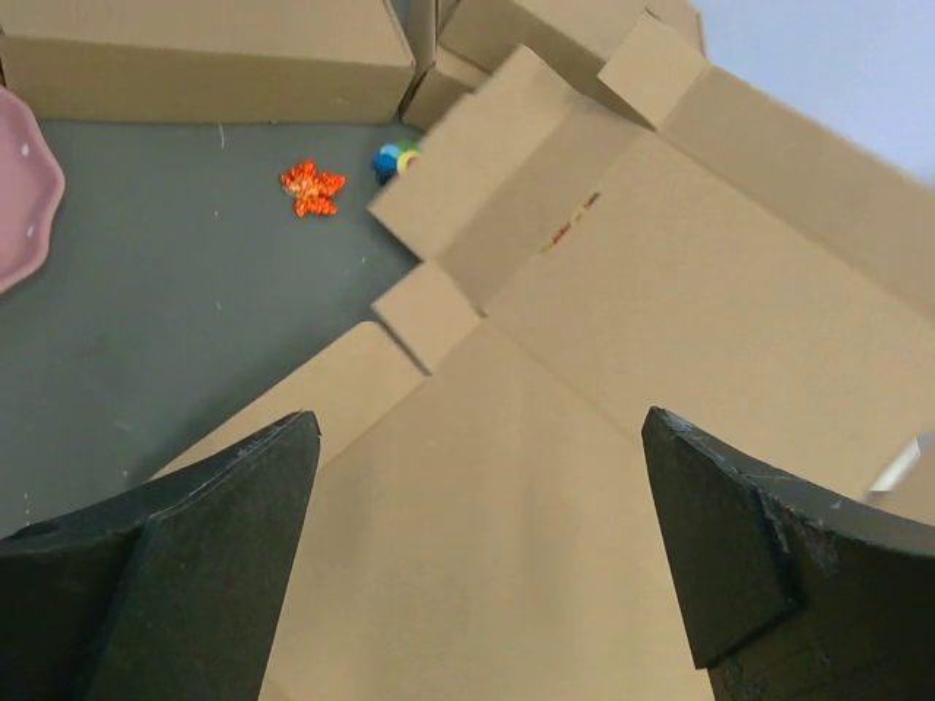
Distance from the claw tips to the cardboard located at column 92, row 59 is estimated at 336 millimetres.
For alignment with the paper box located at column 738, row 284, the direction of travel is right.
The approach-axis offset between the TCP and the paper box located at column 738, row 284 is 208 millimetres.
